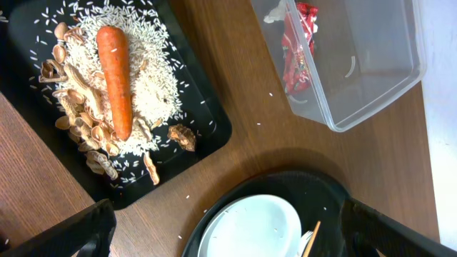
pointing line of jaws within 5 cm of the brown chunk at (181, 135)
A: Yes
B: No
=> B
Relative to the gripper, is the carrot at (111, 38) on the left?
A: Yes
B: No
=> A
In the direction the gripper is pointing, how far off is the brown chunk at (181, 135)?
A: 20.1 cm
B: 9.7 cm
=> A
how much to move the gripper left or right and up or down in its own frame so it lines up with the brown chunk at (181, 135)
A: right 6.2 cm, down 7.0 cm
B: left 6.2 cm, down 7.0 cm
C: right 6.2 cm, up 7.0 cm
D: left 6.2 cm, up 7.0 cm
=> B
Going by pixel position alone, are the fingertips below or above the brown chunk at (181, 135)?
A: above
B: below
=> B
